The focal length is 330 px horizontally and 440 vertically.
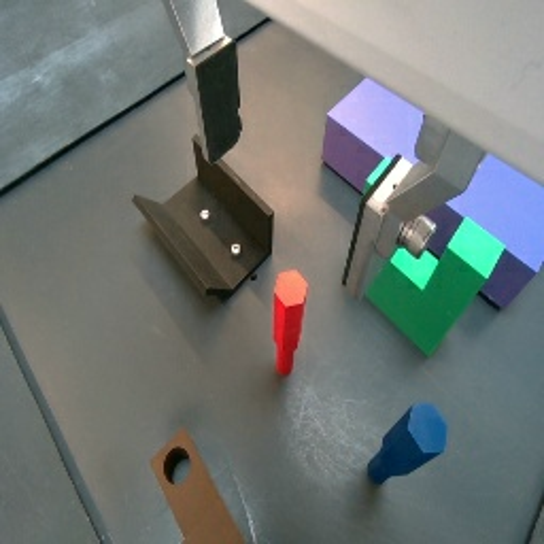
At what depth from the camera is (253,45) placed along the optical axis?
52.7 centimetres

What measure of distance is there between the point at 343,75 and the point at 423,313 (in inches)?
12.81

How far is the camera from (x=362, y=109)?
37.1 centimetres

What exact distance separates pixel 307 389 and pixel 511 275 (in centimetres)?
19.9

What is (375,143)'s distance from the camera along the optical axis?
0.347 meters

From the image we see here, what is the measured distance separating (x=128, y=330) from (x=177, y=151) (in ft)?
0.625

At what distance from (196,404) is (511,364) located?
0.284m

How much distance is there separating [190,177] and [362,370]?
0.841 feet

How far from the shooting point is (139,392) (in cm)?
28.9

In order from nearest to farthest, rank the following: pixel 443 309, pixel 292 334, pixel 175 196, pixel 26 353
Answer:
pixel 292 334, pixel 443 309, pixel 26 353, pixel 175 196

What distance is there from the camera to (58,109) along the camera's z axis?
1.355ft

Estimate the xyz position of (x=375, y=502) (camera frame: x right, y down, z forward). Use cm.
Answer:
(8.4, 13.3, 25.3)

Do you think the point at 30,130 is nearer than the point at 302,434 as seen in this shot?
No

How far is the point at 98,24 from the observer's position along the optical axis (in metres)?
0.432

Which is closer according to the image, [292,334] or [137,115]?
[292,334]

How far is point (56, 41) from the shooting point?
0.409 metres

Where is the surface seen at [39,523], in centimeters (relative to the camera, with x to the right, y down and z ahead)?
(-15.8, 13.2, 23.0)

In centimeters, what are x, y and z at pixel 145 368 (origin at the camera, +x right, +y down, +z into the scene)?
(-10.8, 6.6, 29.8)

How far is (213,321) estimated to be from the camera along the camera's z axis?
31.8 centimetres

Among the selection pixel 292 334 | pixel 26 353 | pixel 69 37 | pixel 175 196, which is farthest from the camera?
pixel 69 37

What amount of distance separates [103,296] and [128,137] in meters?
0.184

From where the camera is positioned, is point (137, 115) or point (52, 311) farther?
point (137, 115)

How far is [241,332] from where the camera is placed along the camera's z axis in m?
0.314
